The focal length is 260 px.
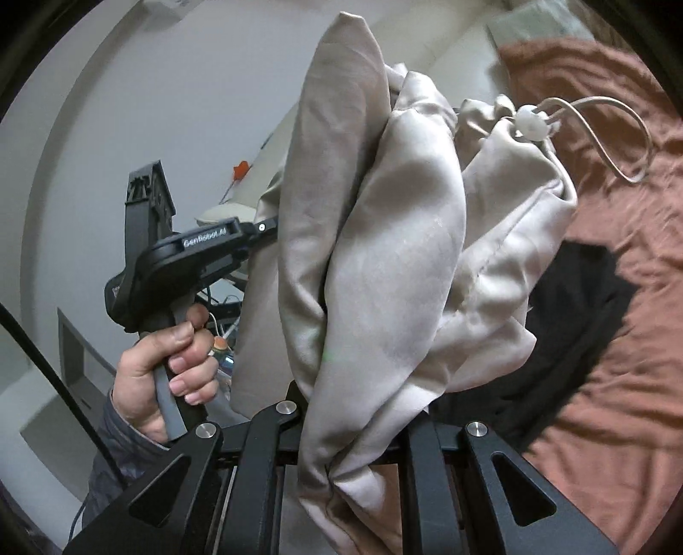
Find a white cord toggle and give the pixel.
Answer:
[532,124]

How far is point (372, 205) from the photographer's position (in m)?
0.090

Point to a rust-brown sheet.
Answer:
(619, 384)

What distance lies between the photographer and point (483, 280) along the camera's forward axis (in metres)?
0.091

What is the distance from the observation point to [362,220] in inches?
3.61

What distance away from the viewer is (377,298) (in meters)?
0.085

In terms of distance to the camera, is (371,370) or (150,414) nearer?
(371,370)

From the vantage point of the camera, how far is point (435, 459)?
66 mm

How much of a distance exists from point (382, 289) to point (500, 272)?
4.9 centimetres

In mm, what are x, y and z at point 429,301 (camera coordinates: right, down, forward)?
(29, 6, 85)

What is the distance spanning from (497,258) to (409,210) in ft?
0.133

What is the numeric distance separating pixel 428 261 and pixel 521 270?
0.137 ft

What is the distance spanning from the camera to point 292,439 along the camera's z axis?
0.083 metres

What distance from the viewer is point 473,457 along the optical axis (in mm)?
64

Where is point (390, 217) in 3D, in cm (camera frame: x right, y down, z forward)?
(1.7, -2.2, 8.8)

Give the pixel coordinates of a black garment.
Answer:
(568, 325)

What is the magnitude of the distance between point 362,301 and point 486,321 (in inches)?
1.97

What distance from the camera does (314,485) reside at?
78 mm

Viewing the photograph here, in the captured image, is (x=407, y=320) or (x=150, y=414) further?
(x=150, y=414)
